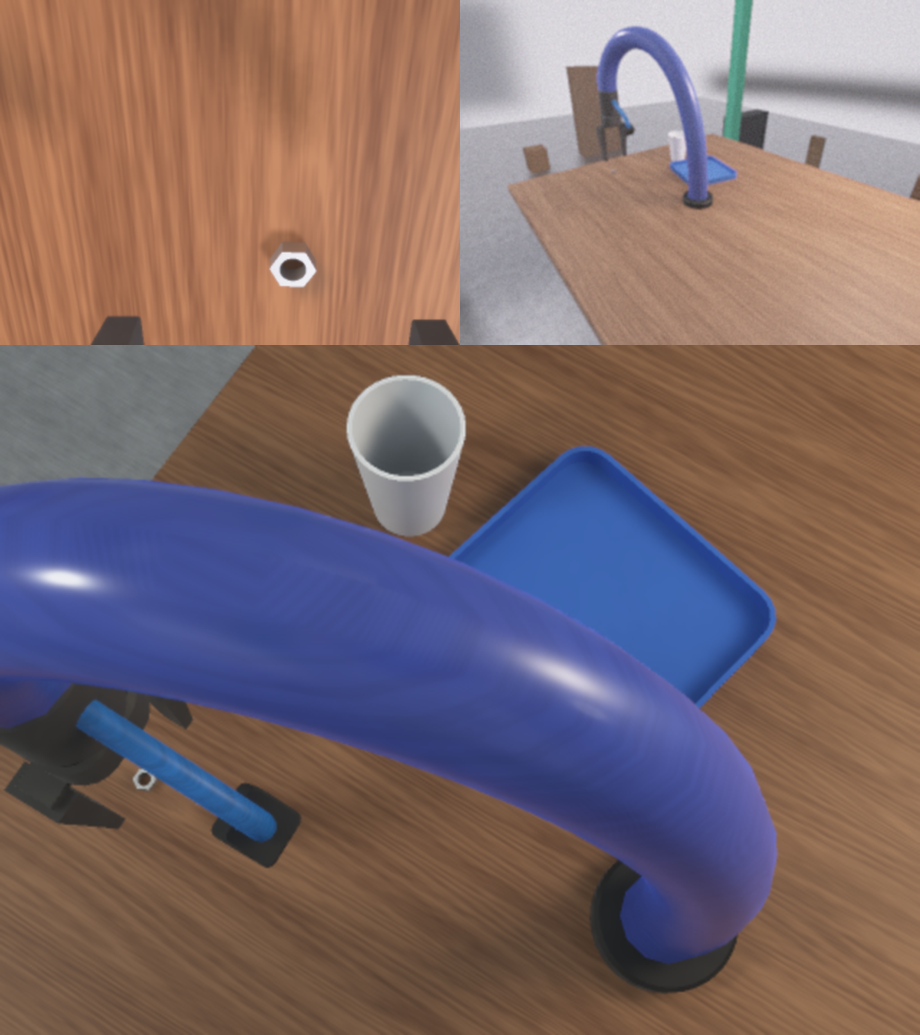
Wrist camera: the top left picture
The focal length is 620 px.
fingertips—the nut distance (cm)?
5.8
